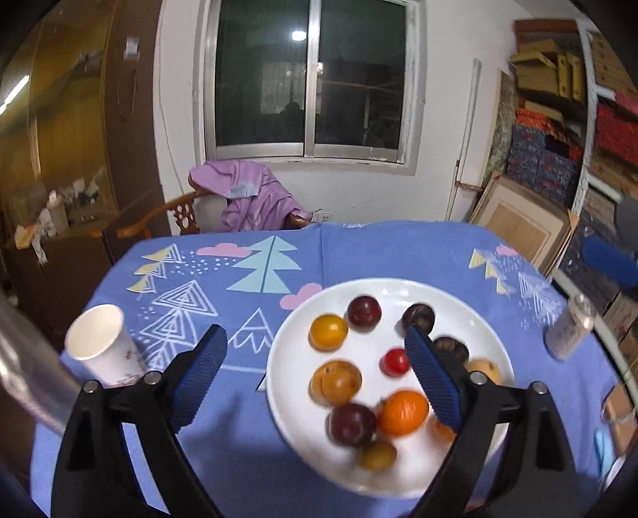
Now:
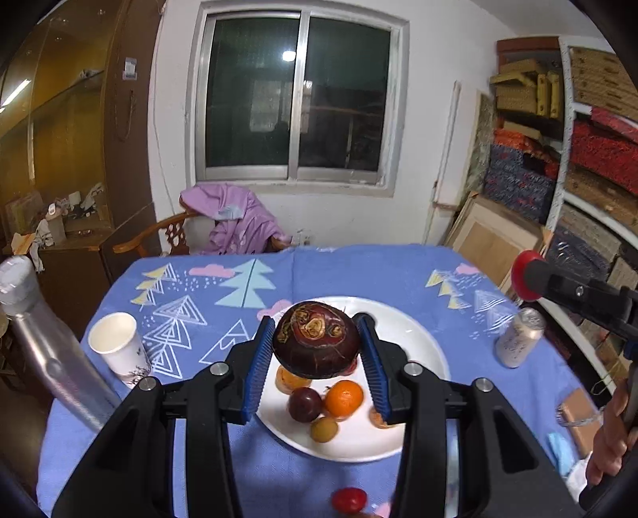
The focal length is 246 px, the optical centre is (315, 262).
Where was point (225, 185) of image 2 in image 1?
[237, 161]
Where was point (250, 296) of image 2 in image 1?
[271, 279]
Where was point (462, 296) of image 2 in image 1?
[507, 280]
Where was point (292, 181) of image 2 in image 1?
[308, 158]
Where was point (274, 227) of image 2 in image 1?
[293, 204]
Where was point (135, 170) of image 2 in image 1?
[140, 151]
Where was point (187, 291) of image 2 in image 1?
[193, 275]
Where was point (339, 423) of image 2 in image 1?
[397, 444]
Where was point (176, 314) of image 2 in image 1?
[179, 304]
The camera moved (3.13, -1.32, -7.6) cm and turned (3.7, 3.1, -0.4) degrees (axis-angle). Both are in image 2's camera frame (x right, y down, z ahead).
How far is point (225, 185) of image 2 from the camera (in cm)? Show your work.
In image 1: (237, 161)
Lens distortion: too large to triangulate
Estimated depth ≈ 98.4 cm
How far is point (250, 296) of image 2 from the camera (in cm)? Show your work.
In image 1: (271, 279)
Lens distortion: small
With the camera's turn undone = (271, 279) rotated by (-3.7, -3.1, 0.4) degrees = (257, 295)
Shift in x = 257 − 250 = 7 px, too small to triangulate
Estimated depth ≈ 41.9 cm
